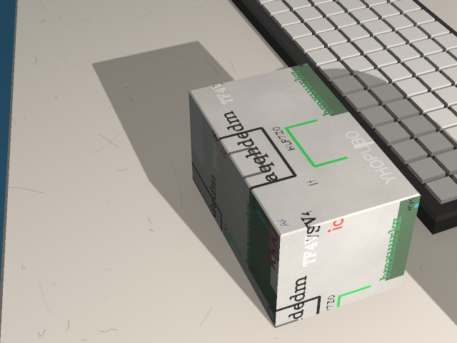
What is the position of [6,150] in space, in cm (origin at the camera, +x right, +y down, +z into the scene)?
(-53.2, -5.1, 188.9)

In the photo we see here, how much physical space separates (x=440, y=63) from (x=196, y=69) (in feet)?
0.57

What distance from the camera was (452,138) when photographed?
49.0 cm

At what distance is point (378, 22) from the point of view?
0.59 meters

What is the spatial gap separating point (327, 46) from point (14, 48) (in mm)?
238

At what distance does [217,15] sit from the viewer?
63.7 cm

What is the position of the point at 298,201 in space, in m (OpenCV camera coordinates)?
(0.033, 0.014, 0.374)

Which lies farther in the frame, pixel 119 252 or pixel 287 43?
pixel 287 43

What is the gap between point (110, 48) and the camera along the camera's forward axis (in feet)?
1.97

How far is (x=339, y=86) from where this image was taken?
1.746 ft

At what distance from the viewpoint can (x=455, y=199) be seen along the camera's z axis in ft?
1.49

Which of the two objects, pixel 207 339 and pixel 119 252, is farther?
pixel 119 252

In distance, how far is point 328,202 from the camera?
373 millimetres

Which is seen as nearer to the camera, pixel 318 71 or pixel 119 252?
pixel 119 252

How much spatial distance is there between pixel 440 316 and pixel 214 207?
13.8 cm

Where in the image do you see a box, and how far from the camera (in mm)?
[300, 192], 378 mm

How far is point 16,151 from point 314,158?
213 mm

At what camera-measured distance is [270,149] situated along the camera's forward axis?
403 mm
